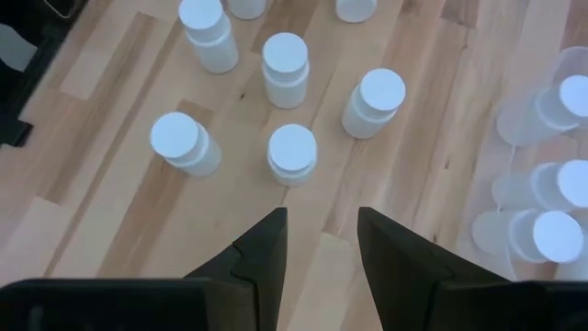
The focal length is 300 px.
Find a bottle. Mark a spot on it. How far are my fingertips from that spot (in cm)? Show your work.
Where the fingertips would meet: pixel (323, 218), depth ~ 10.9 cm
Bottle: pixel (205, 19), depth ~ 24.0 cm
Forward = object depth - fingertip depth = 24.0 - 10.9 = 13.1 cm
Right of the fingertips ~ -8.3 cm
Down from the fingertips ~ -13.8 cm
Distance = sqrt(forward**2 + right**2 + down**2) = sqrt(13.1**2 + (-8.3)**2 + (-13.8)**2) = 20.8 cm
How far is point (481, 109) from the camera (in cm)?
30.5
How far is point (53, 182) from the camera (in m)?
0.281
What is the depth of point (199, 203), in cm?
28.0
